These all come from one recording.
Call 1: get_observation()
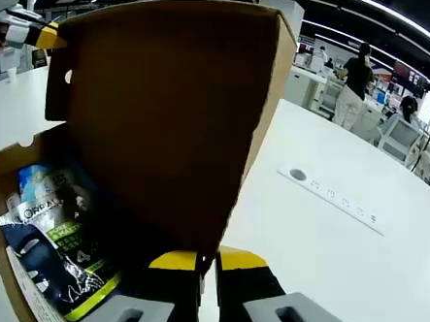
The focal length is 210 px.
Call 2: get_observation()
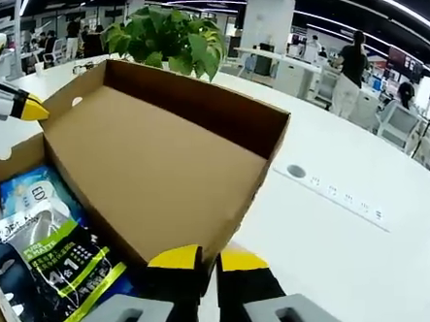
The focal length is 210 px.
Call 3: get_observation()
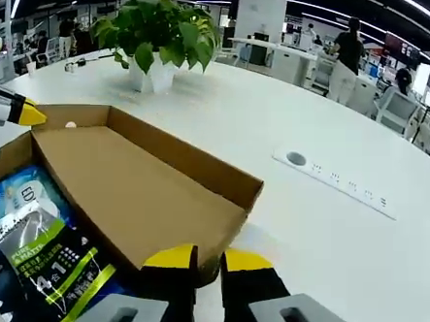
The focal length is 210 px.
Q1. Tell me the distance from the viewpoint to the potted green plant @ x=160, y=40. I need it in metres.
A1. Around 0.436 m.

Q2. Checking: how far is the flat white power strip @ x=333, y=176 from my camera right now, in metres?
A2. Looks like 0.347 m.

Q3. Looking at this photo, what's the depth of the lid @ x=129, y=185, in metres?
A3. The camera is 0.203 m from the lid @ x=129, y=185.

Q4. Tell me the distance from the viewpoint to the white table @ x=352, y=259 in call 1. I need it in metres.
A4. Close to 0.254 m.

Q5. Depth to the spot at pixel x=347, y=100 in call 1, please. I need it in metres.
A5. Maybe 2.065 m.

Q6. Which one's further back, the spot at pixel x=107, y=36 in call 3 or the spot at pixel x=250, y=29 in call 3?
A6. My answer is the spot at pixel x=250, y=29 in call 3.

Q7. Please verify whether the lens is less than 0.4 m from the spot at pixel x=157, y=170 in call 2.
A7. yes

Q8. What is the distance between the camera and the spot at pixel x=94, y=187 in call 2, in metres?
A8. It's 0.167 m away.

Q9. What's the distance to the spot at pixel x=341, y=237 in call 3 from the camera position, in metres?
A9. Estimated at 0.240 m.

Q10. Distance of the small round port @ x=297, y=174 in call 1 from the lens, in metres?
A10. 0.427 m, roughly.

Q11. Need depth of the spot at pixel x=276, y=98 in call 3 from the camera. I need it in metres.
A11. It's roughly 0.636 m from the lens.

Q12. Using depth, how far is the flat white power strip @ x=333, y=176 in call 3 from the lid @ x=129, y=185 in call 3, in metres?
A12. ~0.350 m

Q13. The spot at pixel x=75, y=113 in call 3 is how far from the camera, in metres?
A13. About 0.271 m from the camera.

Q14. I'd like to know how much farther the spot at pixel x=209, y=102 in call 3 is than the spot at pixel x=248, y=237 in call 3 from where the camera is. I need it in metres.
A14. Something like 0.298 m.

